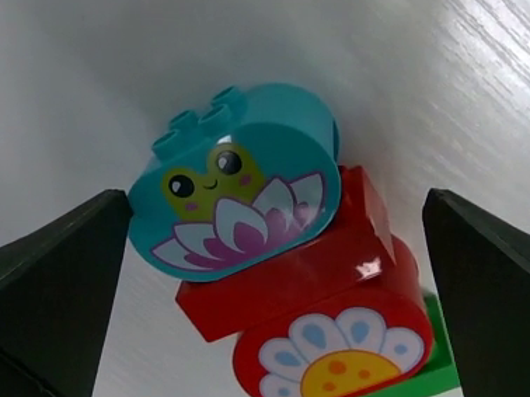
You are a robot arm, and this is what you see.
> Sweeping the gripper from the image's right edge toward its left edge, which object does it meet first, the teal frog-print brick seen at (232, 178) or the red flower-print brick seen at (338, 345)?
the red flower-print brick
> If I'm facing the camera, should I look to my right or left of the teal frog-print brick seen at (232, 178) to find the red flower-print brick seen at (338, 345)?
left
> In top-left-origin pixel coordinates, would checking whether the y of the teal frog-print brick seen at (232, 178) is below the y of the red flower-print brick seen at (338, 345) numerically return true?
yes
